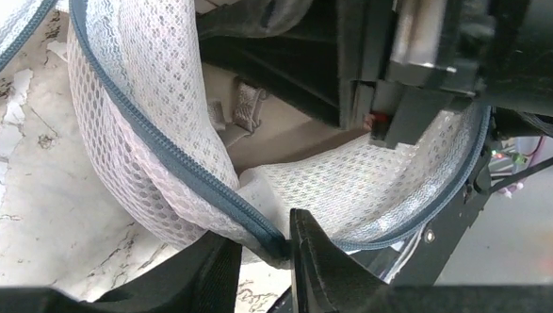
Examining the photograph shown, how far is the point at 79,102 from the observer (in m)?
0.126

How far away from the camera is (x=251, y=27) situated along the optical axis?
0.388 feet

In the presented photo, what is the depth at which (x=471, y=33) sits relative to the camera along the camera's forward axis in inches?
2.87

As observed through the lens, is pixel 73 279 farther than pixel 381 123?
Yes

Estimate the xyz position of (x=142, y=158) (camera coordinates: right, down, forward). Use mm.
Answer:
(-37, 1, 113)

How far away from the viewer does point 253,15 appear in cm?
11.7

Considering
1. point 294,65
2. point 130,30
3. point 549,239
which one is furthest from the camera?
point 549,239

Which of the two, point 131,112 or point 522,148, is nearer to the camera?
point 131,112

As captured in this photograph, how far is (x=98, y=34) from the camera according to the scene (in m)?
0.116

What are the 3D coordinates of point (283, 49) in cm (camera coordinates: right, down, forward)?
(0.2, -3.7, 14.2)

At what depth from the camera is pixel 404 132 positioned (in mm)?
123

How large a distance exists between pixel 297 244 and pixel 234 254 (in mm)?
24

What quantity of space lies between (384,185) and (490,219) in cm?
34.5

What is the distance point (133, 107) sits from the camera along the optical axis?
0.358 ft

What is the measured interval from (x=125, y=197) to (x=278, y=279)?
0.145m

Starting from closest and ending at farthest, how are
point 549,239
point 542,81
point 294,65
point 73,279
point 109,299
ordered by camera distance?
1. point 109,299
2. point 542,81
3. point 294,65
4. point 73,279
5. point 549,239

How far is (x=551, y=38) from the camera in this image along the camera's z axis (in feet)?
0.287

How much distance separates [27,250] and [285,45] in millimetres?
128

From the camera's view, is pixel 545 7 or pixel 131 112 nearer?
pixel 545 7

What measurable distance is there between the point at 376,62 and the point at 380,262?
25.2 cm

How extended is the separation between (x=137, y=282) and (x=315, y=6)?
7.5 centimetres

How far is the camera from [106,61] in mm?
115

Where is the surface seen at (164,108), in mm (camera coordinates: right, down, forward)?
(-31, -13, 115)
